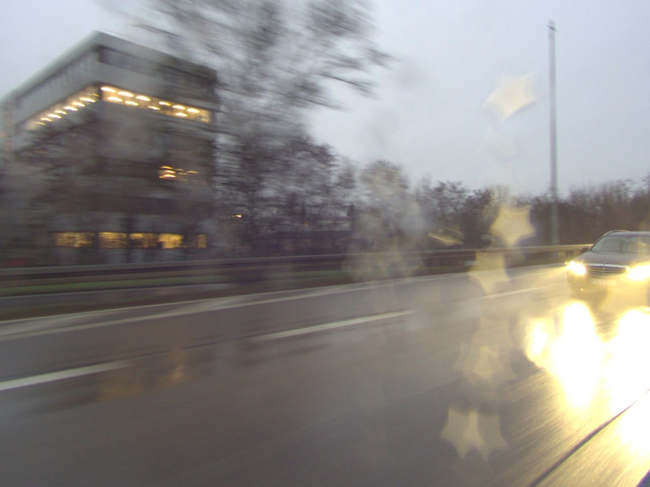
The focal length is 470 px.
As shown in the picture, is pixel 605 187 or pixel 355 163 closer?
pixel 605 187

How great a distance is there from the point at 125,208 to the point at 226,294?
2238 cm

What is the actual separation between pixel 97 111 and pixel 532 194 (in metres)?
31.3

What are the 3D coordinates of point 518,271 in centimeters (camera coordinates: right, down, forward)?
(658, 92, 1631)

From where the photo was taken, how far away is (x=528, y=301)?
9741mm

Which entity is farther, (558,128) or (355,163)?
(355,163)

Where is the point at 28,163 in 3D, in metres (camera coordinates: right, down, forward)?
(-15.62, -4.02, 23.74)

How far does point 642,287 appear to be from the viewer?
1053 cm

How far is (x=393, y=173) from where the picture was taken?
1759 inches

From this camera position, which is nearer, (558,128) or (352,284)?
(352,284)

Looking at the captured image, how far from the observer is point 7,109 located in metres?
61.5

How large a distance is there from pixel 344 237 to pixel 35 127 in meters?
25.6

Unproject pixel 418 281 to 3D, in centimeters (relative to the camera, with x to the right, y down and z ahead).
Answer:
(260, 100, 1328)

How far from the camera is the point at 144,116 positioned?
11.9 m

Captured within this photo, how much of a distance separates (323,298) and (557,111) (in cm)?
2521

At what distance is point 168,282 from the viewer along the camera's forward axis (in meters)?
23.8

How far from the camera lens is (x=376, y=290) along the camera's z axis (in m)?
11.4

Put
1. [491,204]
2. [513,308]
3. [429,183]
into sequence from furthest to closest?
[491,204], [429,183], [513,308]

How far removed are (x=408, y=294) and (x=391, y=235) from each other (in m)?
38.3

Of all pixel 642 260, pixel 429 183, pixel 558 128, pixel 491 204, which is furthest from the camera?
pixel 491 204

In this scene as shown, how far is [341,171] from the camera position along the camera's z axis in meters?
41.2

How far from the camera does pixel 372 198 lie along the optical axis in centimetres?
4451

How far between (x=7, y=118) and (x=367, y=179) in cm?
5208
